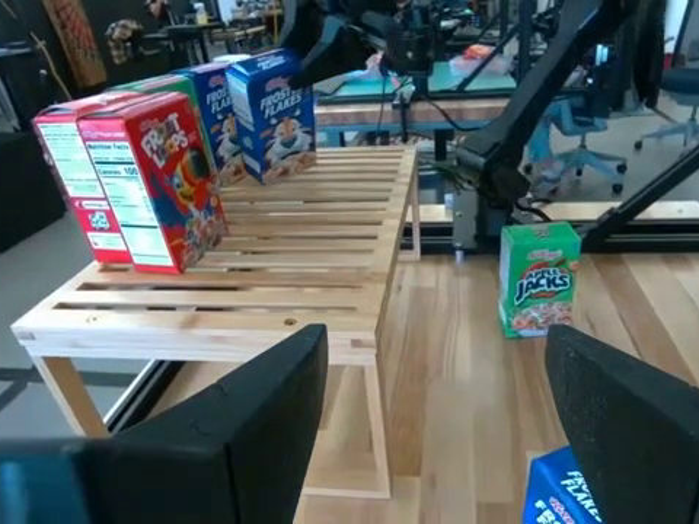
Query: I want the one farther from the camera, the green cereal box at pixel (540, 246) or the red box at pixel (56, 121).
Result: green cereal box
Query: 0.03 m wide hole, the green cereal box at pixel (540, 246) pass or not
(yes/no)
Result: no
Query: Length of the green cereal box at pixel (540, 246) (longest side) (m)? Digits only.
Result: 0.126
